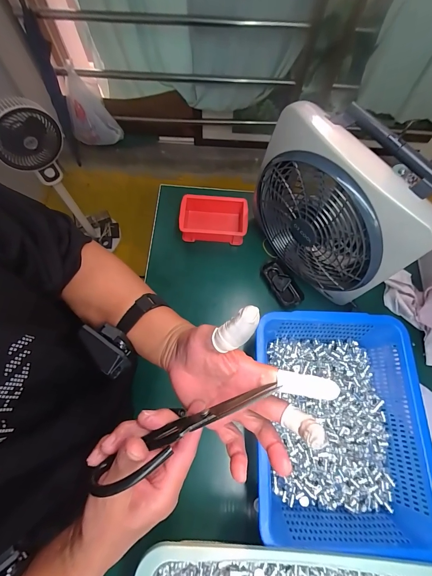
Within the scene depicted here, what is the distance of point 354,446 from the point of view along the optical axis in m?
0.500

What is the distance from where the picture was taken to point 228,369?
0.909ft

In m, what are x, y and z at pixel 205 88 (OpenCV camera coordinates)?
(-0.049, -0.941, 1.342)

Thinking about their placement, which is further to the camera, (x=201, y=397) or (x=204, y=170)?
(x=204, y=170)

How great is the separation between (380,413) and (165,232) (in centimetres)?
62.4

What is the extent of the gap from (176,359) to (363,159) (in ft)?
1.211

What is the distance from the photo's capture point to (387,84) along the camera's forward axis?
1251 millimetres

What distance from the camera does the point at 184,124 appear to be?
5.090 feet

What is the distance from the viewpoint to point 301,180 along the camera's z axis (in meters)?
0.455

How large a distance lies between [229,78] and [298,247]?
113.9 centimetres

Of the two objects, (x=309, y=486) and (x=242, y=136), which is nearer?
(x=309, y=486)

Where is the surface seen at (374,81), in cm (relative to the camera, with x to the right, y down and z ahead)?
(69.3, -90.1, 124.2)

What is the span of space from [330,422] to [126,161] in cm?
174.1

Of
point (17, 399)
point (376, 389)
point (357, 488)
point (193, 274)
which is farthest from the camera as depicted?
point (193, 274)

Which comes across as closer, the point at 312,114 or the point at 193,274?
the point at 312,114

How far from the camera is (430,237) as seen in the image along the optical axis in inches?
14.87

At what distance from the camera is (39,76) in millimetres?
1304

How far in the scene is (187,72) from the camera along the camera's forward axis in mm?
1350

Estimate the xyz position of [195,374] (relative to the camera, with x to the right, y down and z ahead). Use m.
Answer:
(-0.022, 0.090, 0.295)

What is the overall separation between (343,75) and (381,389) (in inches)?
53.63

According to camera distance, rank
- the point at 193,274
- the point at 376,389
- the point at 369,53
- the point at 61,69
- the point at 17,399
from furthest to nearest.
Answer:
the point at 61,69 → the point at 369,53 → the point at 193,274 → the point at 376,389 → the point at 17,399

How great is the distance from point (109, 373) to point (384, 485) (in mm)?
496

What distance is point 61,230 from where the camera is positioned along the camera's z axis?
0.356m
